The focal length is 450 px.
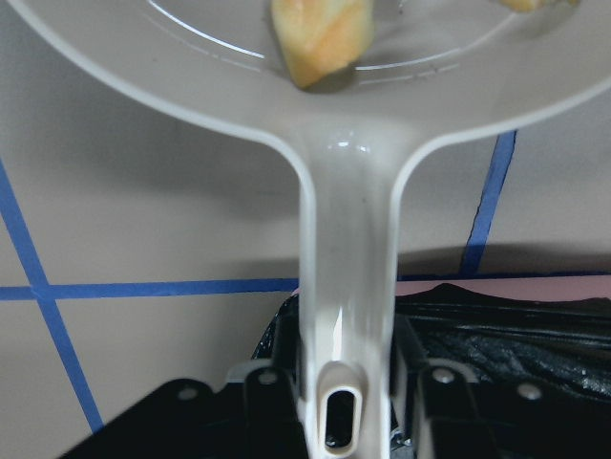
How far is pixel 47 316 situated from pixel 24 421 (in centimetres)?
10.5

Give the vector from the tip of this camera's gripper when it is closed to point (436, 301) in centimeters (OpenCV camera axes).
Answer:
(5.3, 0.0, 7.4)

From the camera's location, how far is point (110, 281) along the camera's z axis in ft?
0.800

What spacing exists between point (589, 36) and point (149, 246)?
0.686 feet

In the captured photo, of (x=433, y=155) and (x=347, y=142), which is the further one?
(x=433, y=155)

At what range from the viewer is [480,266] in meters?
0.259

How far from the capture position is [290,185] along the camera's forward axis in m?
0.221

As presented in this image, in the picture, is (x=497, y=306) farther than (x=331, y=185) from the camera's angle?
Yes

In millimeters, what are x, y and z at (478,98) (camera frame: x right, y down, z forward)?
(54, -42, 146)

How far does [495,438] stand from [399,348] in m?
0.050

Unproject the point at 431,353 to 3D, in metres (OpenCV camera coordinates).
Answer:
(0.053, 0.057, 0.203)

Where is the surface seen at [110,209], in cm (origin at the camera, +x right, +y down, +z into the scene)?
(-10.0, -0.9, 22.0)

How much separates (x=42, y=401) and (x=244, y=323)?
0.493 feet

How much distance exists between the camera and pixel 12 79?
0.602ft

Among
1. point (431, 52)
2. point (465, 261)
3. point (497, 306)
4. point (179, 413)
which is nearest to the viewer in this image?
point (179, 413)

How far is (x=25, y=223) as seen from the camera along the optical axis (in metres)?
0.220

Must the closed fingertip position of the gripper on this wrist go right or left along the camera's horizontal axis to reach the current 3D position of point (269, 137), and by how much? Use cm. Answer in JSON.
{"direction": "left", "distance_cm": 2.4}

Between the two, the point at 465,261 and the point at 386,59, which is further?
the point at 465,261

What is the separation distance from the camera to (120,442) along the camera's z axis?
8.6 cm

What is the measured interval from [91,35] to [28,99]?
3.44 inches

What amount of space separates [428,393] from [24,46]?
194 mm

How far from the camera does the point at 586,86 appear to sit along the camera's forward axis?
130 mm

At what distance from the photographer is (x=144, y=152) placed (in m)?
0.205

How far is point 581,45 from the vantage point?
5.61 inches

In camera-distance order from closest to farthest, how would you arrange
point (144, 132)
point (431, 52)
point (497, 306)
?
point (431, 52)
point (144, 132)
point (497, 306)

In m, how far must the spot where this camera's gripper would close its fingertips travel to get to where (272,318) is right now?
0.115

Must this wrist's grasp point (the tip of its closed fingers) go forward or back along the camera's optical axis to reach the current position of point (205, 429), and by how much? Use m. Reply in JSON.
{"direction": "back", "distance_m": 0.059}
